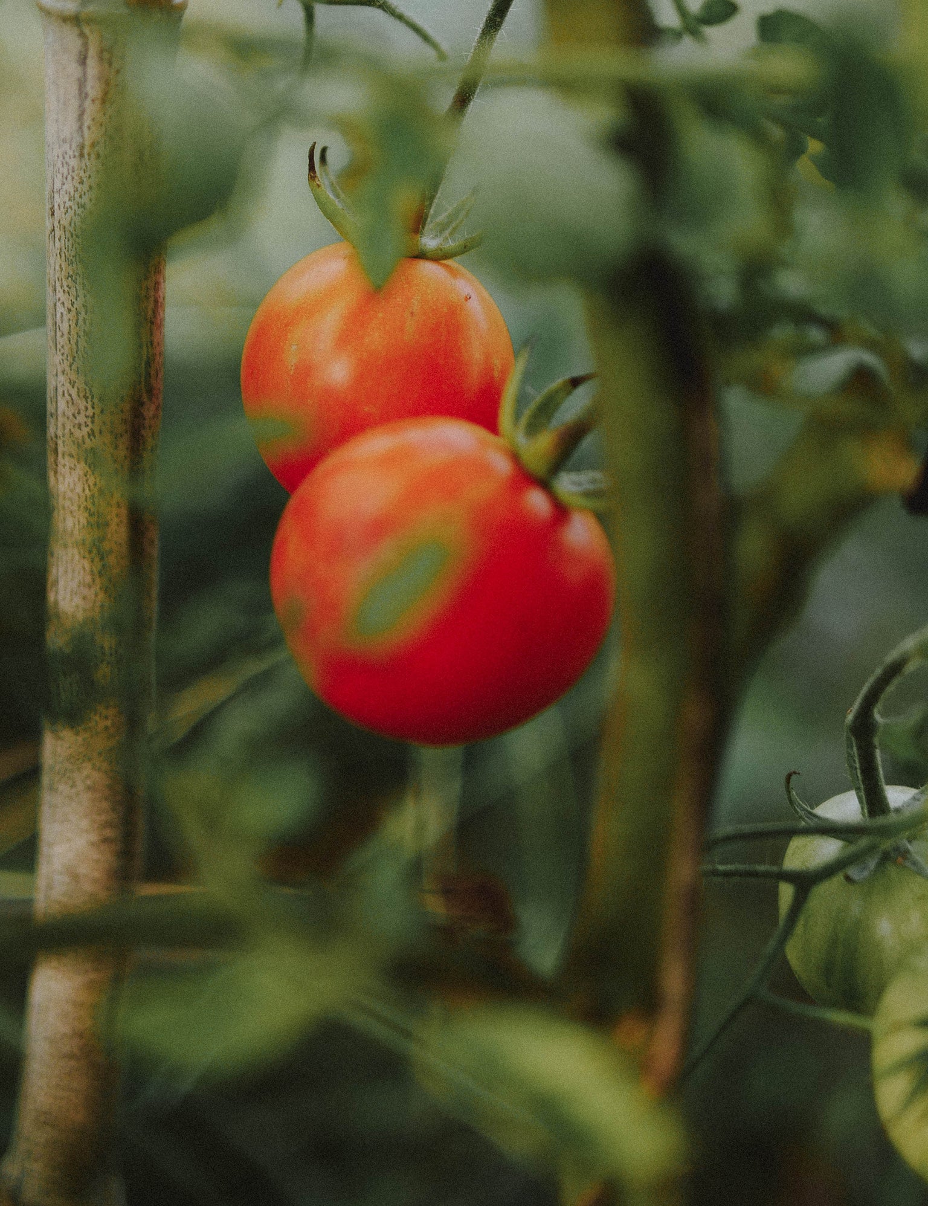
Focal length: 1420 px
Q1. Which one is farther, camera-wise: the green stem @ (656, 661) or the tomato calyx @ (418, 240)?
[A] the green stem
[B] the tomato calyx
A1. [B]

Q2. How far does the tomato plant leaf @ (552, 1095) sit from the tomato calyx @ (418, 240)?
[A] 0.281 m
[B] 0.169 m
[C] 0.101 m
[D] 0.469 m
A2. [B]

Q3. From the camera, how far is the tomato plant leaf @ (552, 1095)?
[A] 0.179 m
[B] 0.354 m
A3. [A]

